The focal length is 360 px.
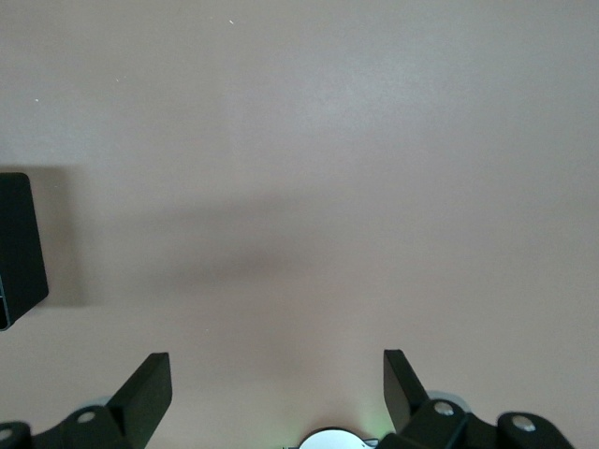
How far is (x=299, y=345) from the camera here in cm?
66.3

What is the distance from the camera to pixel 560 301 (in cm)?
63.5

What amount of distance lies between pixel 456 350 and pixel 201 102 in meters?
0.618

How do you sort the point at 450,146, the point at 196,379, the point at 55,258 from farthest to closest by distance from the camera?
1. the point at 196,379
2. the point at 55,258
3. the point at 450,146

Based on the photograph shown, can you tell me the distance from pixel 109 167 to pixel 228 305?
1.006 feet

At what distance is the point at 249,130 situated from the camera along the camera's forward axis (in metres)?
0.577

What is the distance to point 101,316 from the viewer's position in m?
0.657

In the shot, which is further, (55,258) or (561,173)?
(55,258)

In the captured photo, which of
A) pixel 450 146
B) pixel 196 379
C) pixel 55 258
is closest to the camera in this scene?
pixel 450 146

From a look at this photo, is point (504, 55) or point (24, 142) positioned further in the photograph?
point (24, 142)

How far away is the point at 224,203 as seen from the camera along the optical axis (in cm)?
60.5

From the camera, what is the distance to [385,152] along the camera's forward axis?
0.582m

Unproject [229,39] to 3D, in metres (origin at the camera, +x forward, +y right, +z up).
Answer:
(0.547, -0.110, 0.283)

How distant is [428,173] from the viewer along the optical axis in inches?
23.16

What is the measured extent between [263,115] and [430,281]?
0.398 metres

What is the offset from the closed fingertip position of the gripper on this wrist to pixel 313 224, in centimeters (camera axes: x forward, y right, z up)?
(44.7, 3.0, 6.1)

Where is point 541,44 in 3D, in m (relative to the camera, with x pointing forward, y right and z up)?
(0.541, 0.362, 0.274)

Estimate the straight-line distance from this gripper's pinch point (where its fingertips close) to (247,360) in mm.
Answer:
550

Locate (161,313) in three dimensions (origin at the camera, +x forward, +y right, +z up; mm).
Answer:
(654, -254, -159)

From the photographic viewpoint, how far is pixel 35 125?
0.579 metres

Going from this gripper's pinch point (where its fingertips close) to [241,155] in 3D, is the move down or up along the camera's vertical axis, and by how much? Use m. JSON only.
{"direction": "up", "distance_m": 0.173}

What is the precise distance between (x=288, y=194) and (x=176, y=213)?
19.3 centimetres

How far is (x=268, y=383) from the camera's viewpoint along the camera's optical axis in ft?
2.239

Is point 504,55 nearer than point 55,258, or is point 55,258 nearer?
point 504,55

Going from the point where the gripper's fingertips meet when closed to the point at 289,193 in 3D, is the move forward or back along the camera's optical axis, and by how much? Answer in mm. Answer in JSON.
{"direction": "forward", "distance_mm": 435}

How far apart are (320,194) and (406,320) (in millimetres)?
277

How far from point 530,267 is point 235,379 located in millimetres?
568
